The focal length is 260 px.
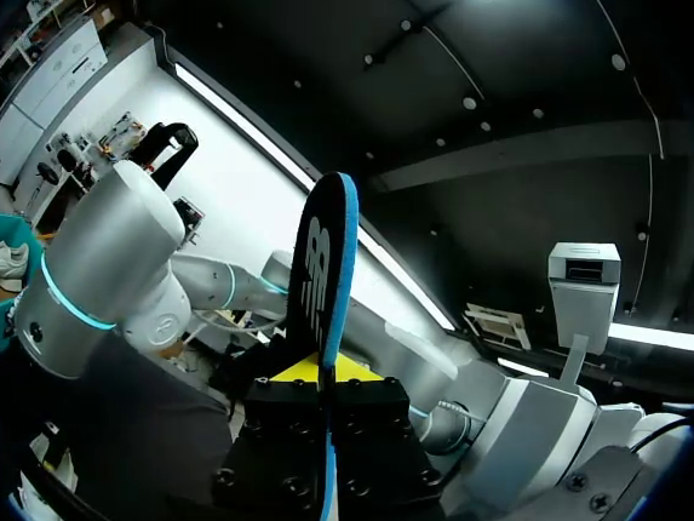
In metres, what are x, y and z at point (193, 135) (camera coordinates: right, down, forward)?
(-1.335, -1.105, 1.756)

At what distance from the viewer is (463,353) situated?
14.476ft

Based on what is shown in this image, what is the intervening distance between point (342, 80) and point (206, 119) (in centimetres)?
176.1

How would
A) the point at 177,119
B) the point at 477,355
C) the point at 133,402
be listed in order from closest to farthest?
the point at 133,402, the point at 177,119, the point at 477,355

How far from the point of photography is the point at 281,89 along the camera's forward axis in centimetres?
258.4

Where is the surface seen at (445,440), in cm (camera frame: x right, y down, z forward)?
(19.8, 35.1, 38.4)

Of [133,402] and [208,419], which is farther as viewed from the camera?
[208,419]

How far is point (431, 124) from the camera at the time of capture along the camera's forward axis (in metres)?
2.160

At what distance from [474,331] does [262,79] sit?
15.878 ft

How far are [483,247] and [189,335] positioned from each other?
12.660 ft

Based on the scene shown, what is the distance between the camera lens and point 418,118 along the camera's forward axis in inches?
86.48

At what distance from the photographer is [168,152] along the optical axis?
7.114 ft

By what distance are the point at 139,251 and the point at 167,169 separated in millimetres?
2272

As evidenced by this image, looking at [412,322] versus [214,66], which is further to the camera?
[412,322]

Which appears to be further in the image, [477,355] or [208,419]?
[477,355]

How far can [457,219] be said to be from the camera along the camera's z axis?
3.108 m

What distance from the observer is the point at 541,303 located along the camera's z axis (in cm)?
261.3

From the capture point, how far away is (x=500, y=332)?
127.16 inches

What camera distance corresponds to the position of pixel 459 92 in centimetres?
167.2

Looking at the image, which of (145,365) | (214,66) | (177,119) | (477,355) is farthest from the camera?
(477,355)

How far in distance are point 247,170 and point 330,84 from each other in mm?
1454

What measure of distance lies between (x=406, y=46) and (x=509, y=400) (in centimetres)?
238.5

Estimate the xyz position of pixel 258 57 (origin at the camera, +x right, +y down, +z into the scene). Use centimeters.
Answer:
(-107.4, -258.2, 235.1)
